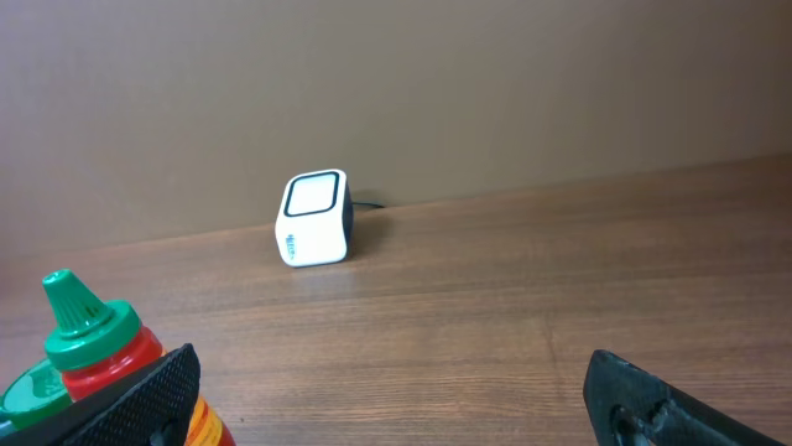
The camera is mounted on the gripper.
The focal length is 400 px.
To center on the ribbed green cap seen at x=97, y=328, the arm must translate left.
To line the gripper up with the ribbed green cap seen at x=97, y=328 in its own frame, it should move 140 millimeters to the left and 53 millimeters down.
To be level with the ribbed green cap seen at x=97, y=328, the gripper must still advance 77 millimeters.
